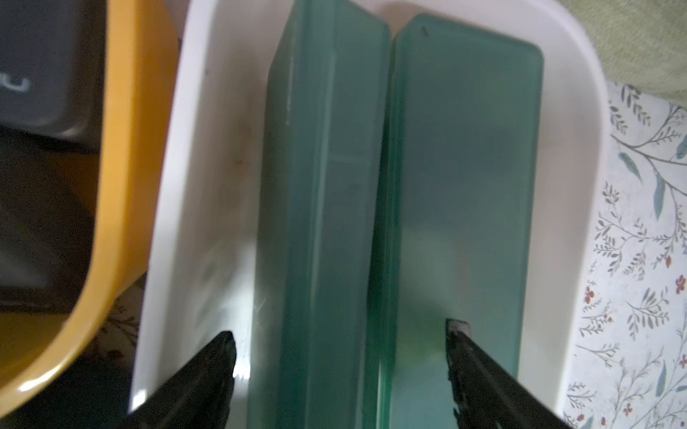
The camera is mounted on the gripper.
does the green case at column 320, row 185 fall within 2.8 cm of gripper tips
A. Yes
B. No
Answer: B
